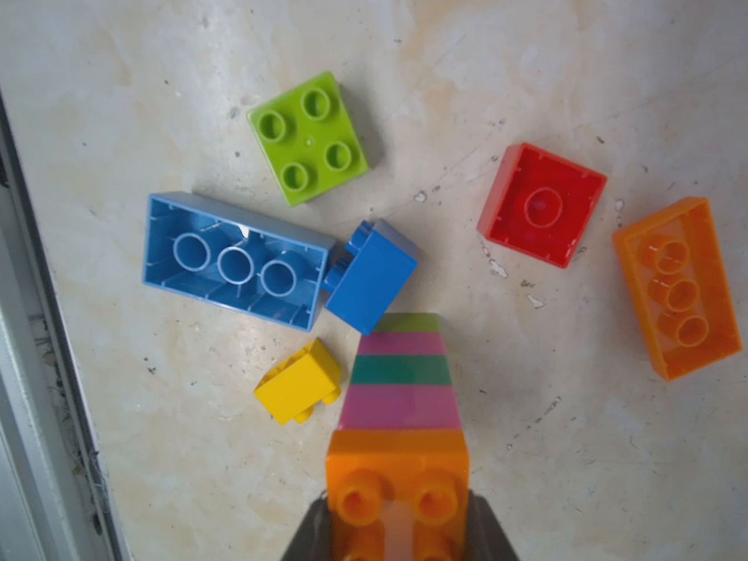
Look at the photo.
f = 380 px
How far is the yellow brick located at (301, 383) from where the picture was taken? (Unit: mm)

About 162 millimetres.

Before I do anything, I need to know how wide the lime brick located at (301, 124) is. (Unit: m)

roughly 0.032 metres

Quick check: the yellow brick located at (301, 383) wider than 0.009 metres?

Yes.

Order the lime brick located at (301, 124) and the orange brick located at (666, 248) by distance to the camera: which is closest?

It's the lime brick.

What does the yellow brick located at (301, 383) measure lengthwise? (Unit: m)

My estimate is 0.035 metres.

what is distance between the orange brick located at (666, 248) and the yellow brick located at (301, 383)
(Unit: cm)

~15.7 centimetres

